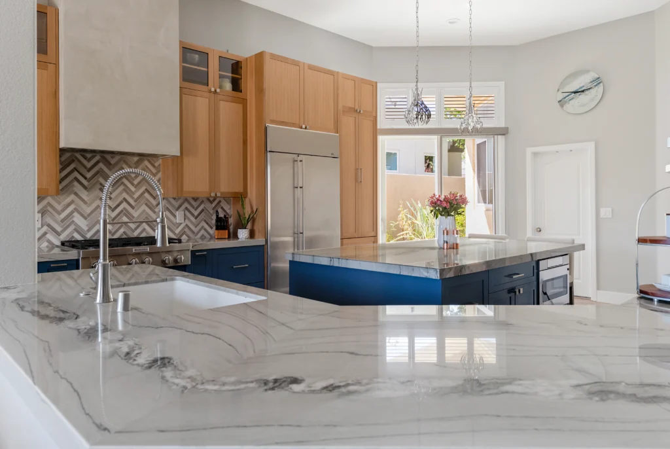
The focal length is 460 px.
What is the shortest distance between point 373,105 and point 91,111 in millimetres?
3162

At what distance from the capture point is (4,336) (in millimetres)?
1076

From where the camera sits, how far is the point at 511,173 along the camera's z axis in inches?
250

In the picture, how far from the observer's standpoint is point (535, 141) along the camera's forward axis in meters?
6.12

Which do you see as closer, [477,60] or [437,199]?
[437,199]

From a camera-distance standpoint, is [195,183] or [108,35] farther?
[195,183]

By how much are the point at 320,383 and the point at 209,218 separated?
4.01m

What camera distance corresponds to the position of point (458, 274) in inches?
90.7

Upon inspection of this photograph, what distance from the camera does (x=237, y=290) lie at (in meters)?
1.62

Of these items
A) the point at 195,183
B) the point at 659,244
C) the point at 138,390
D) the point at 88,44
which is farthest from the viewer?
the point at 195,183

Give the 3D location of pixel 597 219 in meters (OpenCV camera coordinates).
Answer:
(3.23, -0.06, 5.67)

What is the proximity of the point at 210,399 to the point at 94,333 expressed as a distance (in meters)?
0.55

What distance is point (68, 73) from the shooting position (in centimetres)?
320

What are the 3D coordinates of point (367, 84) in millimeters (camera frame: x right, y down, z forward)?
(379, -1644, 5406)

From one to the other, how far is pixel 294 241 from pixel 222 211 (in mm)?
819

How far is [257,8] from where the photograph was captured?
499 cm

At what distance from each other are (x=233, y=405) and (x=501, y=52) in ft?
21.8

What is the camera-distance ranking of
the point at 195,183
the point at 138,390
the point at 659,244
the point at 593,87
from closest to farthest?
the point at 138,390
the point at 659,244
the point at 195,183
the point at 593,87

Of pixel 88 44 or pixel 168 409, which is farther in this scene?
pixel 88 44

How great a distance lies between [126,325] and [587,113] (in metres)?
6.05

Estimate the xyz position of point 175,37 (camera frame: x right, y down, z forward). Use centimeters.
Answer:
(-131, -152, 377)

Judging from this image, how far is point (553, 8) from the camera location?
16.8ft

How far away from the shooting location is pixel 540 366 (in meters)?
0.84
